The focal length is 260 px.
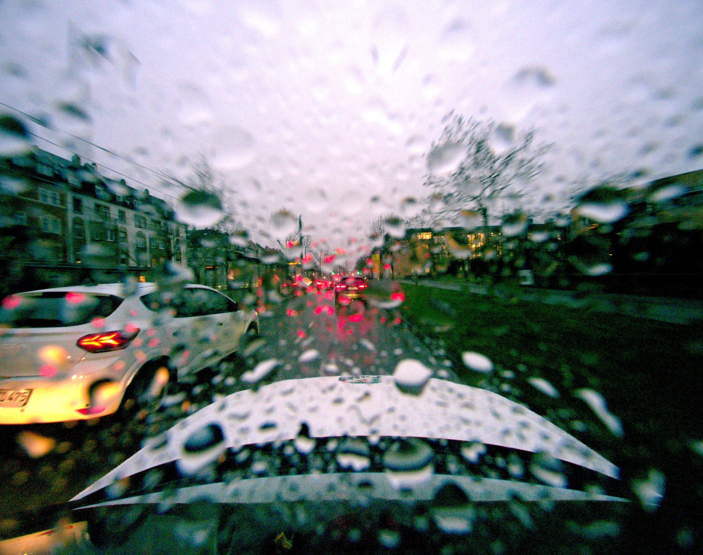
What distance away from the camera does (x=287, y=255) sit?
24197 mm

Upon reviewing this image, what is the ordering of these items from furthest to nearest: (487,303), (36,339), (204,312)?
(487,303) > (204,312) > (36,339)

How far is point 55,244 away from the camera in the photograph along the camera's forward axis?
33553mm

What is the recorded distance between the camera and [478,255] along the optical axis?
42.8 metres

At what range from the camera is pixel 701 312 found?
6.89 m

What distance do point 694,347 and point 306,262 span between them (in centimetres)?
3388

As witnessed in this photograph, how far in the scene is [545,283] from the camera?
16994 millimetres

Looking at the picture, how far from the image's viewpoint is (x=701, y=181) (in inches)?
515

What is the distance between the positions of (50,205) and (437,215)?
155 ft

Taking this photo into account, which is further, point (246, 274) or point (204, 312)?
point (246, 274)

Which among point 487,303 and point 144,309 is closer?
point 144,309

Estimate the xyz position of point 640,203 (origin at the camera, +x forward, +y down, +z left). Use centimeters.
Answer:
(1715, -466, -1854)

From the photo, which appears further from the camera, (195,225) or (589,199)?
(195,225)

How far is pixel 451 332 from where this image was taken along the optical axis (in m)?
6.06

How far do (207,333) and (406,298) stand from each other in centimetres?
1276

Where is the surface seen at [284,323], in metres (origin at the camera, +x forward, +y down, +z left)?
(8.80, 1.57, 2.42)

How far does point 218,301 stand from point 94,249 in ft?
163

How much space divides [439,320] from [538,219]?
26.7 metres

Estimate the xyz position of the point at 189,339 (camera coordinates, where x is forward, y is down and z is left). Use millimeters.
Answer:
(3450, 822, 2190)

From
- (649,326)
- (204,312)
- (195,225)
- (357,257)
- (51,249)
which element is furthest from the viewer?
(51,249)

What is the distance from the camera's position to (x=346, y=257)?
1302cm

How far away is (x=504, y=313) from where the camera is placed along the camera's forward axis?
8.23m

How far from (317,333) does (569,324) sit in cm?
614
